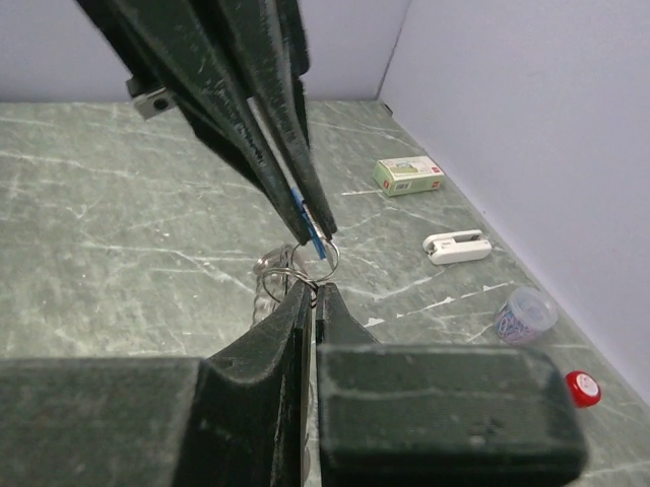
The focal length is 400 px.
delta depth the spot at pixel (579, 131) vs the spot at pixel (42, 314)?
Options: 0.065 m | 0.044 m | 0.098 m | 0.147 m
0.147 m
delta depth the spot at pixel (444, 317) vs the spot at pixel (41, 274)?
Options: 0.450 m | 0.207 m | 0.096 m | 0.044 m
0.096 m
Depth reading at the spot at pixel (18, 53)?
Options: 0.337 m | 0.196 m | 0.578 m | 0.114 m
0.578 m
How far does the camera sit from the spot at pixel (145, 187)?
Options: 0.547 m | 0.285 m
0.547 m
Quick sanity check: the spot at pixel (595, 297) more than 0.3 m out from the camera?
Options: No | Yes
Yes
